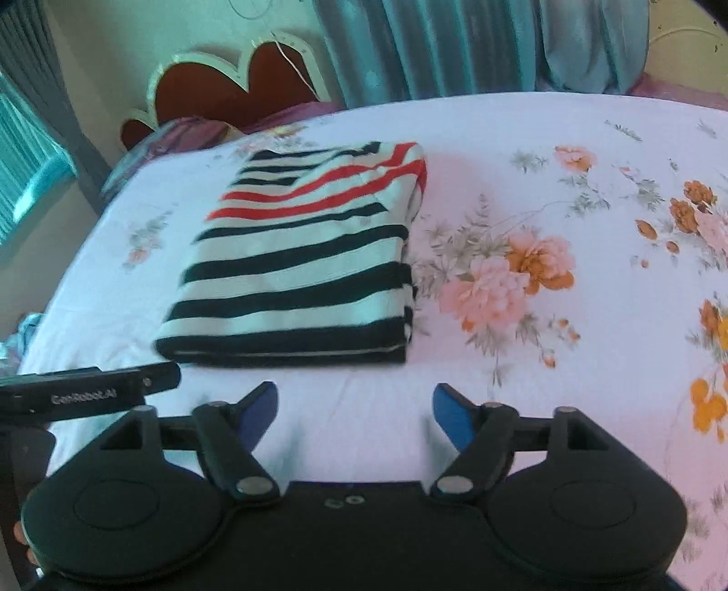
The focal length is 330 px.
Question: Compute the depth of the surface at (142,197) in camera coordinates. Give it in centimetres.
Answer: 52.8 centimeters

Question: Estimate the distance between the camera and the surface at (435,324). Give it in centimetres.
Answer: 23.6 centimeters

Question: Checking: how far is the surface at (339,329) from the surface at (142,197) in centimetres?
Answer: 55.5 centimeters

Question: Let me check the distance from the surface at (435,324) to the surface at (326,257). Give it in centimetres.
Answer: 9.6 centimeters

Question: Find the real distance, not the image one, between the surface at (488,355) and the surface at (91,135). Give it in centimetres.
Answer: 229.1 centimeters

